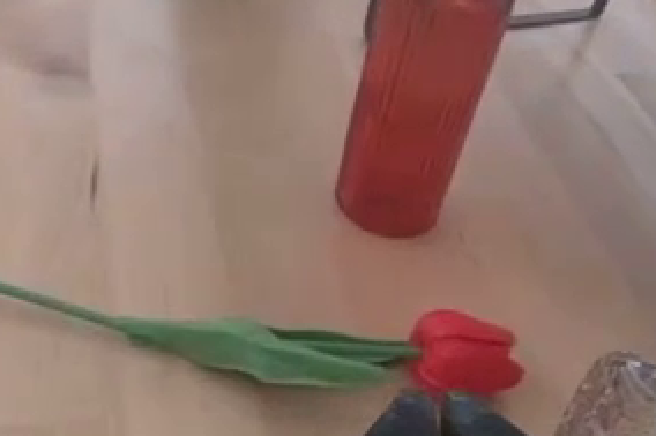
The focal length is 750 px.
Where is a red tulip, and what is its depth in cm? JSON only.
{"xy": [456, 349], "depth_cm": 27.9}
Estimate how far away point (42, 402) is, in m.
0.26
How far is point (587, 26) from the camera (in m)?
0.54
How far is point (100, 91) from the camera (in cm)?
37.9
